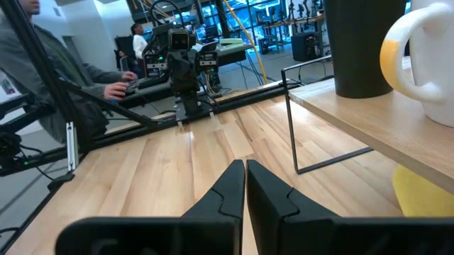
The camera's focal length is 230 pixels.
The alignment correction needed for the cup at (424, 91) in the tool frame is 4.9 inches to the right and 1.0 inches up.
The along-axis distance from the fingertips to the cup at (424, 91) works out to 2.3 inches.
